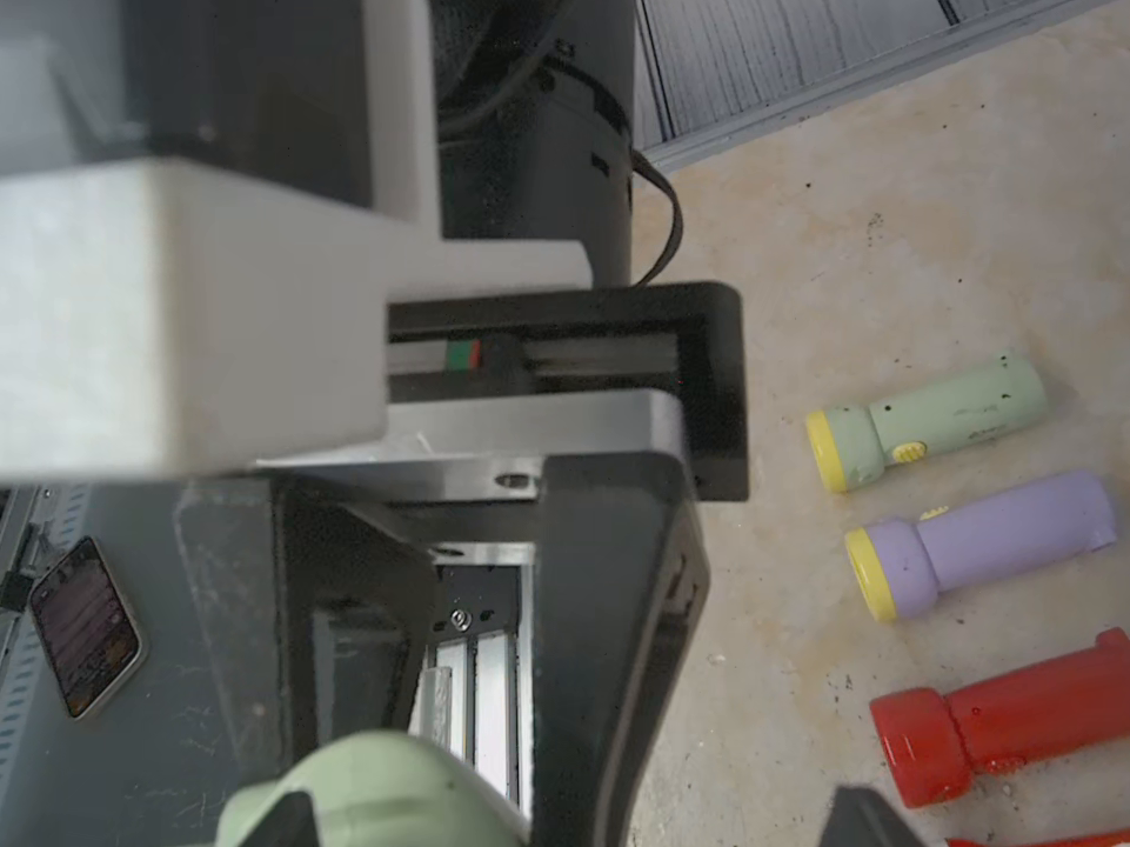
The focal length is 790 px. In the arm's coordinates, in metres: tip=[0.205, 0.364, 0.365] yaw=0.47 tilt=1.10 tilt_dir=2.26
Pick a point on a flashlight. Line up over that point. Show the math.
Flashlight: pixel (394, 841)
Spot straight below the gripper: (623, 820)
Offset right in the image ≈ -0.023 m
Offset up in the image ≈ -0.003 m
Image right, in the arm's axes = (cos(yaw), sin(yaw)) = (cos(0.47), sin(0.47)) = (0.892, 0.453)
Image up, in the arm's axes = (-sin(yaw), cos(yaw)) = (-0.453, 0.892)
Move = offset right * image right + offset up * image up = -0.023 * (0.892, 0.453) + (-0.003) * (-0.453, 0.892) = (-0.019, -0.013) m
Goal = tip + move = (0.205, 0.364) + (-0.019, -0.013) = (0.186, 0.351) m
Distance to move = sqrt((-0.019)^2 + (-0.013)^2) = 0.023 m
Already lined up (within 0.02 m)? 0.023 >= 0.02, so no
